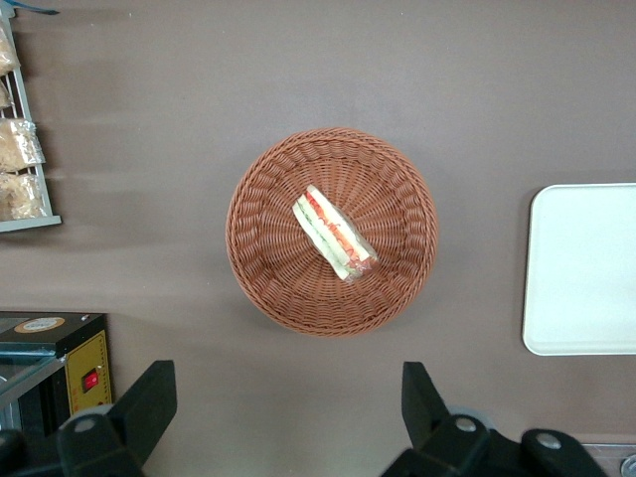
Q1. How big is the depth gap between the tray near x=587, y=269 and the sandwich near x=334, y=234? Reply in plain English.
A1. 9.3 cm more distance.

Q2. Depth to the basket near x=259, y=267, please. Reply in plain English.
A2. Depth: 57.9 cm.

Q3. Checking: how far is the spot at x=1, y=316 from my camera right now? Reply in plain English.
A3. 60.2 cm from the camera.

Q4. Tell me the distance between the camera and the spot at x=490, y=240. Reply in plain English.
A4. 58.3 cm from the camera.

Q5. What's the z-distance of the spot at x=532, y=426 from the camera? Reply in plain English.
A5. It's 62.9 cm away.

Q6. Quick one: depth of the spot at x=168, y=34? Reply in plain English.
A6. Close to 55.1 cm.

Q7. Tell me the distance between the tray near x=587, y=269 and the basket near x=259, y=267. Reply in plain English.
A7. 49.8 cm

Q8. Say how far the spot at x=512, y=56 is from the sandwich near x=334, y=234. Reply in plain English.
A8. It's about 36.1 cm.

